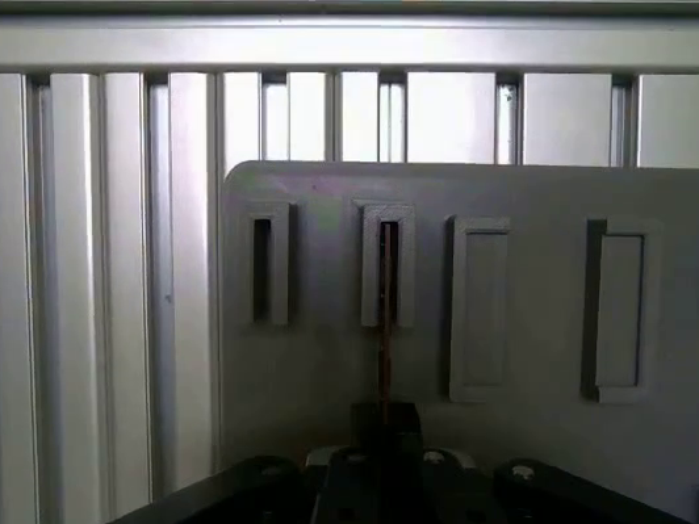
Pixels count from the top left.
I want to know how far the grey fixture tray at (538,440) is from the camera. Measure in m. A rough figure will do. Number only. 0.17
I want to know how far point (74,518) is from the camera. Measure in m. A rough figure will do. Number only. 0.18
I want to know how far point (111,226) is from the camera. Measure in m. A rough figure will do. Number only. 0.17
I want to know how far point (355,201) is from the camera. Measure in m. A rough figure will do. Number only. 0.16
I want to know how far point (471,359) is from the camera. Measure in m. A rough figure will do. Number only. 0.16
